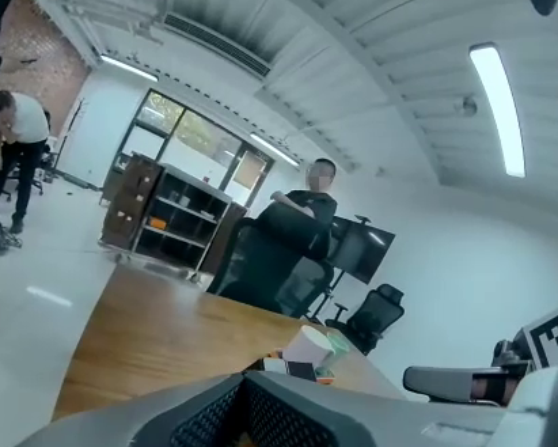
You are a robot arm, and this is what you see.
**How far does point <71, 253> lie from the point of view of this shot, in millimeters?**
1217

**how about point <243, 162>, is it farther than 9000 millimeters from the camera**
no

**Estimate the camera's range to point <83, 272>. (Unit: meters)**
1.135

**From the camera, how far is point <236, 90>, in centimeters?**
332.3

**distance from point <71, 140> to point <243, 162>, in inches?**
148.3

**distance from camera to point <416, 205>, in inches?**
102.7

